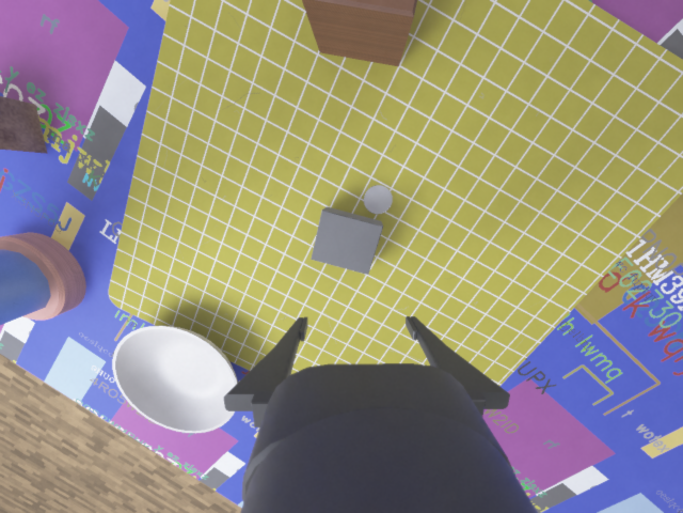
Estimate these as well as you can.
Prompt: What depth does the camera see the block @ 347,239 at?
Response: The z-distance from the camera to the block @ 347,239 is 7.6 in.

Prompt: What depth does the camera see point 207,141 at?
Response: The z-distance from the camera to point 207,141 is 8.1 in.

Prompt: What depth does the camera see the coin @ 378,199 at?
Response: The z-distance from the camera to the coin @ 378,199 is 8.1 in.

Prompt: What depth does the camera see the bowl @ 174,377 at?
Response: The z-distance from the camera to the bowl @ 174,377 is 11.1 in.

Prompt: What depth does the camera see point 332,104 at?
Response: The z-distance from the camera to point 332,104 is 7.5 in.

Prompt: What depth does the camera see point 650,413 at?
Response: The z-distance from the camera to point 650,413 is 9.7 in.

